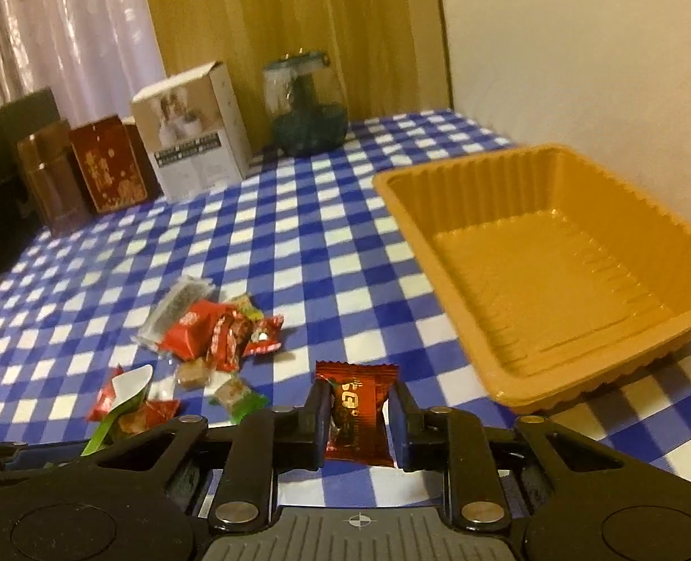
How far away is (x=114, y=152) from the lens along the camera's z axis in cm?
59.2

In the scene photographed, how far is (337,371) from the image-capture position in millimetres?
142

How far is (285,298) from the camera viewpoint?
366 millimetres

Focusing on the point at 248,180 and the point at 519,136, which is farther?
the point at 248,180

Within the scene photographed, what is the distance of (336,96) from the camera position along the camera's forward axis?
0.622m

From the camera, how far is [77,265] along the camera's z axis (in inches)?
20.56

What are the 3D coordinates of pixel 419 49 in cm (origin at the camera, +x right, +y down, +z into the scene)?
(13.3, -43.0, 68.6)

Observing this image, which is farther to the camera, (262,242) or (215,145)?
(215,145)

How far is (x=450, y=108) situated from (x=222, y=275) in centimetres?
58.9

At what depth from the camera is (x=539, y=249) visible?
1.155 feet

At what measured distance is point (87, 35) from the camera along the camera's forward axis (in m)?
1.163

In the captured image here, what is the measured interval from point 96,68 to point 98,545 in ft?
5.695

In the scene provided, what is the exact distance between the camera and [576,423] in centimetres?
20.9

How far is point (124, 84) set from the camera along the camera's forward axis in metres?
1.323

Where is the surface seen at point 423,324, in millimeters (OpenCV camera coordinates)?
(58, 32, 307)

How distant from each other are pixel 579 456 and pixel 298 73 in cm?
62.2

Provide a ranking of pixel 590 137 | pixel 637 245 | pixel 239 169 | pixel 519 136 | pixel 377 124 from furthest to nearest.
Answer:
pixel 377 124
pixel 239 169
pixel 519 136
pixel 590 137
pixel 637 245

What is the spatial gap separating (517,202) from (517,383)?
27.5cm

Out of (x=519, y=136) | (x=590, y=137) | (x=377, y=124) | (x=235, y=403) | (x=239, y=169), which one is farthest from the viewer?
(x=377, y=124)

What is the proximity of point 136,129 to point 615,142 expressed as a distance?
26.66 inches

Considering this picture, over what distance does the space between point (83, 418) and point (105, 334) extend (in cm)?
11.2

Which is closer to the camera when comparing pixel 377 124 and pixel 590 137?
pixel 590 137

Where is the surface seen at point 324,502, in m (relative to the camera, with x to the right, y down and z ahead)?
(-0.012, 0.121, 0.206)
